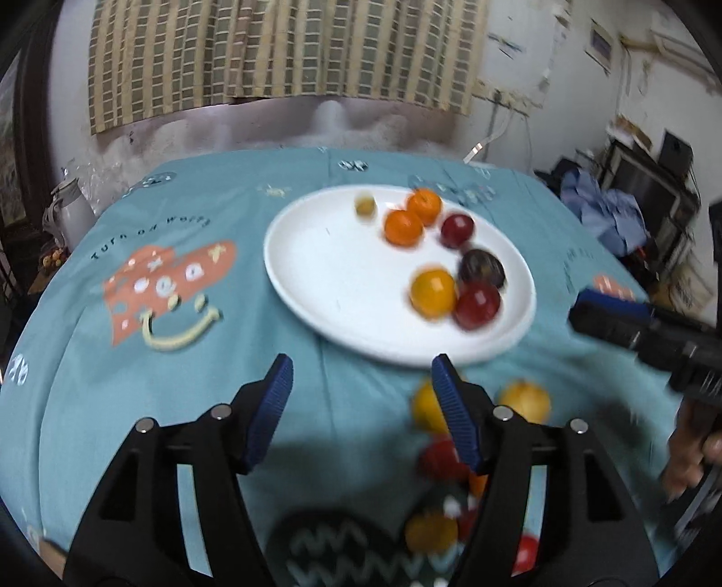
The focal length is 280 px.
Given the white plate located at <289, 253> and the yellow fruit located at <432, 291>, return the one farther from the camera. white plate
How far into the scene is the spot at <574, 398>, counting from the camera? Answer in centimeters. 16.9
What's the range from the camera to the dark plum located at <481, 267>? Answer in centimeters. 23.1
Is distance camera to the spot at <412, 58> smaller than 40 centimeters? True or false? False.
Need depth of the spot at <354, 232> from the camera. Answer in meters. 0.304
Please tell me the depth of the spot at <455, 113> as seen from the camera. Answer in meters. 0.851
